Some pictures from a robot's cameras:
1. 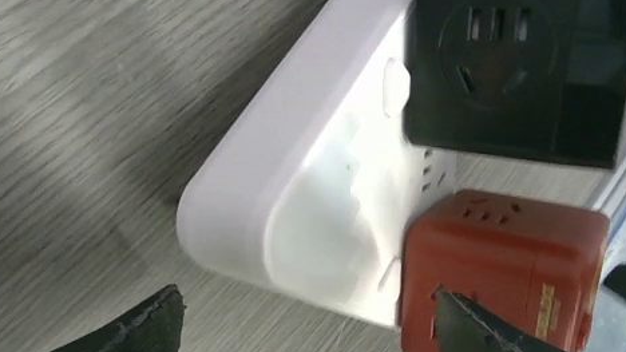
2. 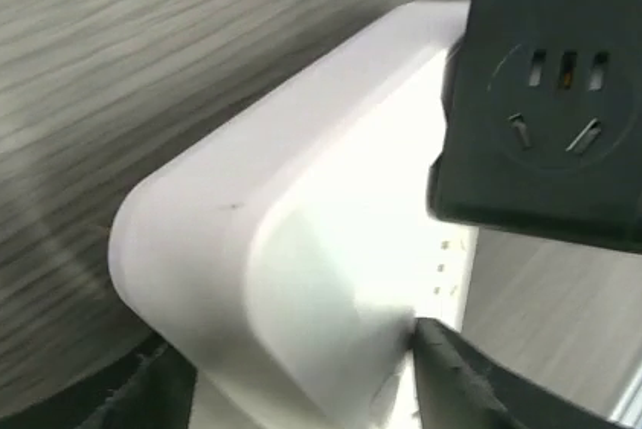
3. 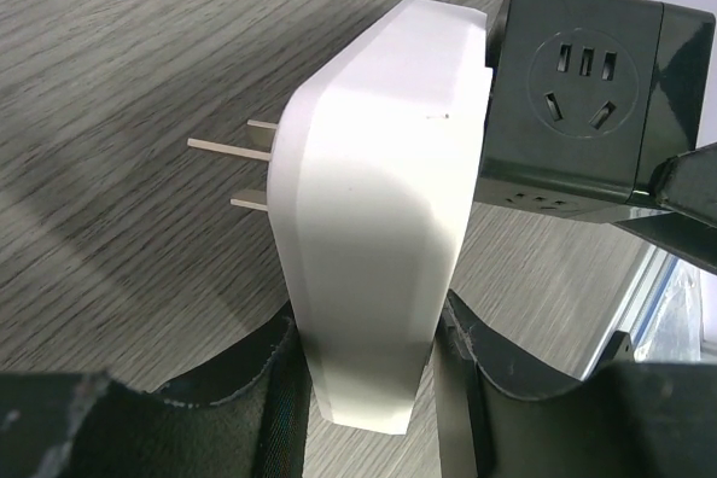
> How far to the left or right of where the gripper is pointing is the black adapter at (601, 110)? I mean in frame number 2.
Right 0.061 m
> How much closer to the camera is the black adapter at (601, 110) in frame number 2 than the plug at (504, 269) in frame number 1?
0.040 m
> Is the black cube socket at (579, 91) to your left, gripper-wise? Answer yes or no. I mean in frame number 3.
No
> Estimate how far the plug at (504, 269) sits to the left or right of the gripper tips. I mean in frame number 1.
Right 0.059 m
